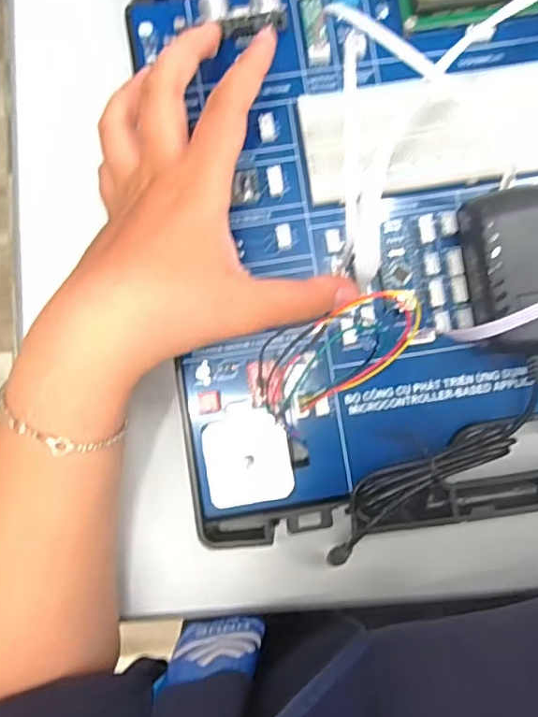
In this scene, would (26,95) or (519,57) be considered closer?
(519,57)

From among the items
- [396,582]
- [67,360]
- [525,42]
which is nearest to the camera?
[67,360]

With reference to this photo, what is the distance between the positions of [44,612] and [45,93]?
292mm

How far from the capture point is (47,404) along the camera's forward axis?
0.239m

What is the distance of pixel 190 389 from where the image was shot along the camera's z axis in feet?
0.981

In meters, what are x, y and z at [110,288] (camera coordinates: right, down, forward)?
(-0.062, -0.028, 0.233)

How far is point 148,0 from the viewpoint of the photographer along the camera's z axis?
0.298 meters

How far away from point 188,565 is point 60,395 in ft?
0.494

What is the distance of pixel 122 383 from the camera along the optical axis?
241mm

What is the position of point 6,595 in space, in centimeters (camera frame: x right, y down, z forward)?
(-11.6, 10.6, 27.5)

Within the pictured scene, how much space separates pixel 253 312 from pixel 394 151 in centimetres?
11.5

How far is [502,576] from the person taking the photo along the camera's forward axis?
0.320 metres

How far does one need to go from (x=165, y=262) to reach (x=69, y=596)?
0.545ft

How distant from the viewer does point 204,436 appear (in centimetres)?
29.8

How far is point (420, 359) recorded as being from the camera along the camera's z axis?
0.943ft

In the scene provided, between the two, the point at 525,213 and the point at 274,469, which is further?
the point at 274,469

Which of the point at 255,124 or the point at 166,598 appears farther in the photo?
the point at 166,598

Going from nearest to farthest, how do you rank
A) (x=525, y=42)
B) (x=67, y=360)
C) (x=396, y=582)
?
(x=67, y=360) → (x=525, y=42) → (x=396, y=582)

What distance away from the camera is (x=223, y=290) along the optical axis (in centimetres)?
24.3

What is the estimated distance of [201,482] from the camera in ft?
0.978

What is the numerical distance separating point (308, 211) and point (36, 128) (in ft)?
0.602

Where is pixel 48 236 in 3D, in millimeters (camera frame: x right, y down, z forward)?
(-133, -75, 360)

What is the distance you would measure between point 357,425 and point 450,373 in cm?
5.5
